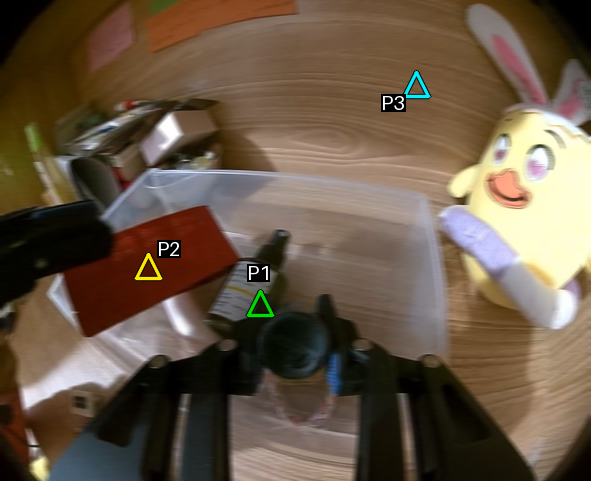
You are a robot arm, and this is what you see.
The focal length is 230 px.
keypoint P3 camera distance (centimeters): 16
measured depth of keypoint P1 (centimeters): 10
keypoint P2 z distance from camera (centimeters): 12
